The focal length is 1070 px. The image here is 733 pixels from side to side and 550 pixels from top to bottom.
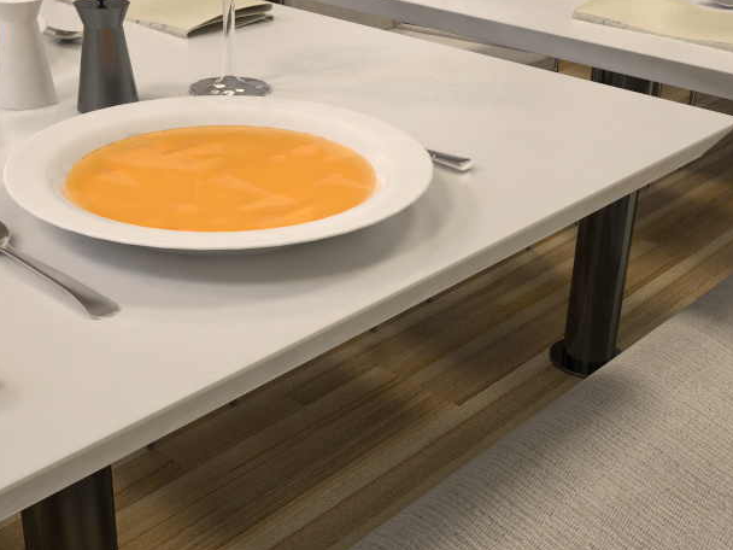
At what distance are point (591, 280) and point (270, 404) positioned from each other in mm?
633

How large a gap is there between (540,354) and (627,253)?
0.28m

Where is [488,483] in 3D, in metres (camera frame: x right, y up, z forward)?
(0.10, -0.18, 0.91)

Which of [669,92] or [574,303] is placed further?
[669,92]

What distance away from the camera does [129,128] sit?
889 millimetres

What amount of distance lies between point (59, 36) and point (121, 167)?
1.50 ft

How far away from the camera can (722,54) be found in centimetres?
127

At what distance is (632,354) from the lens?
1.12m

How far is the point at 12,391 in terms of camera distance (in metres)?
0.58

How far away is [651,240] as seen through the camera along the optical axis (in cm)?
263

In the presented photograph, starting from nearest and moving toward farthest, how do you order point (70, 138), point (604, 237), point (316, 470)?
point (70, 138)
point (316, 470)
point (604, 237)

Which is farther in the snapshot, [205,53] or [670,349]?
[205,53]

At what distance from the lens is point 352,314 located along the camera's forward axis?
668mm

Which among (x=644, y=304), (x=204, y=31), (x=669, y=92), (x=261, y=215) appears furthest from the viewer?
(x=669, y=92)

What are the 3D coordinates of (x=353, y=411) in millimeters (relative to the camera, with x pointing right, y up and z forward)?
(-23, -245, 1922)

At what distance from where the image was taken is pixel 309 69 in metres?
1.16

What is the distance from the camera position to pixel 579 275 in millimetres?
2004

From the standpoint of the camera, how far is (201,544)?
1597 millimetres

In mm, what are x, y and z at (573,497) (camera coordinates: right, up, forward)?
(176, -189, 917)

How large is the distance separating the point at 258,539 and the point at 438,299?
85 centimetres

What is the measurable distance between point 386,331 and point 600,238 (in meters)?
0.49

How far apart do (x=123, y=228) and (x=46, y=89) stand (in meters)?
0.38

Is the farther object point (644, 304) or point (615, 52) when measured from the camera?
point (644, 304)
